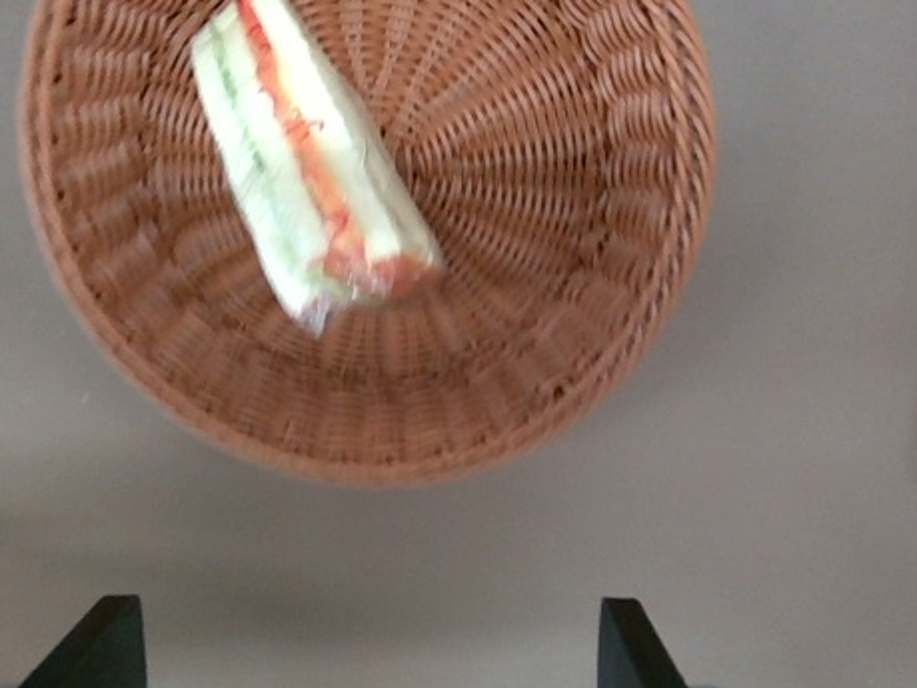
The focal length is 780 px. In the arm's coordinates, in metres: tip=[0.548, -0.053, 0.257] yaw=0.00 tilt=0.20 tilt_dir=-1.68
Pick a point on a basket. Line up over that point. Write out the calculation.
Basket: pixel (502, 15)
Where the gripper would land: (417, 293)
Offset right in the image ≈ 0.039 m
Offset up in the image ≈ 0.128 m
Image right, in the arm's axes = (cos(yaw), sin(yaw)) = (cos(0.00), sin(0.00)) = (1.000, 0.000)
Image up, in the arm's axes = (-sin(yaw), cos(yaw)) = (0.000, 1.000)
Move = offset right · image right + offset up · image up = 0.039 · (1.000, 0.000) + 0.128 · (0.000, 1.000) = (0.039, 0.128) m
New position = tip + move = (0.548, -0.053) + (0.039, 0.128) = (0.587, 0.075) m
Length of the move = √(0.039² + 0.128²) = 0.134 m
Lined up already (within 0.02 m)? 0.134 ≥ 0.02, so no
